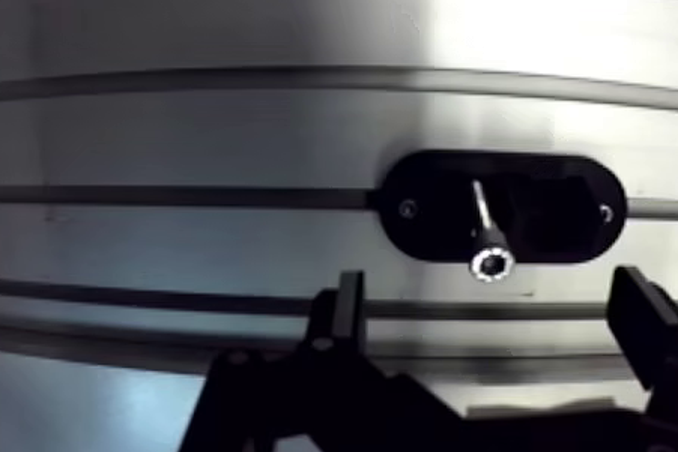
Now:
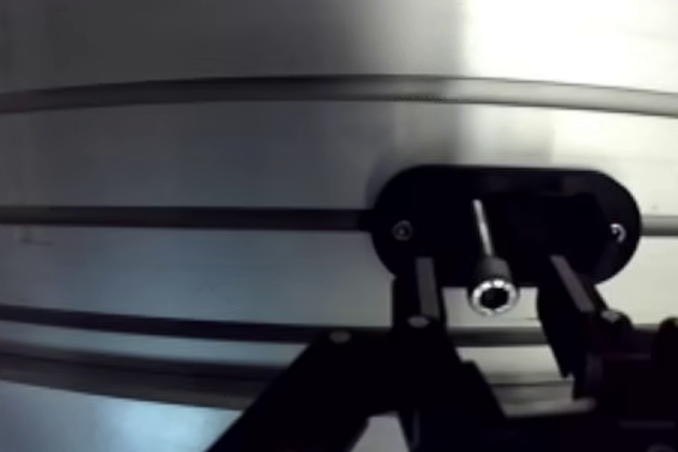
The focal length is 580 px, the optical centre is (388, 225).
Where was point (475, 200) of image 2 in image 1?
[475, 181]
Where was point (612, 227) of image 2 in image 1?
[601, 209]
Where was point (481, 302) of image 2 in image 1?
[481, 269]
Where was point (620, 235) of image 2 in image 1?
[607, 216]
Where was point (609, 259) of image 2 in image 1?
[599, 239]
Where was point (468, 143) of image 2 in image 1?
[468, 130]
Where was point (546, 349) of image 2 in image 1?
[538, 324]
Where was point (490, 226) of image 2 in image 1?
[489, 204]
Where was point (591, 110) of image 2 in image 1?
[580, 100]
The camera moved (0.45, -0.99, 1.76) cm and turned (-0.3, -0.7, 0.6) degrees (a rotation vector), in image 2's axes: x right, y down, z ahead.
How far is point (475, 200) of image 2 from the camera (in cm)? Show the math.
Match in image 1: (475, 181)
Lens distortion: small
Corrected for the turn = (475, 181) rotated by (0.3, 0.7, -0.6) degrees = (482, 177)
Parallax in y = 177 - 200 = -23 px
Pixels from centre = 177 - 225 = -48 px
Depth = (focal length * move down - pixels from centre * move ahead) / parallax = (580 * (-0.99) - (-48) * 1.76) / (-23) = (-574.2 - (-84.48)) / (-23) = -489.72 / (-23) = 21.3 cm
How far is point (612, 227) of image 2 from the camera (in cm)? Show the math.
Match in image 1: (601, 209)
Lens distortion: too large to triangulate
Depth by eye ≈ 20.9 cm
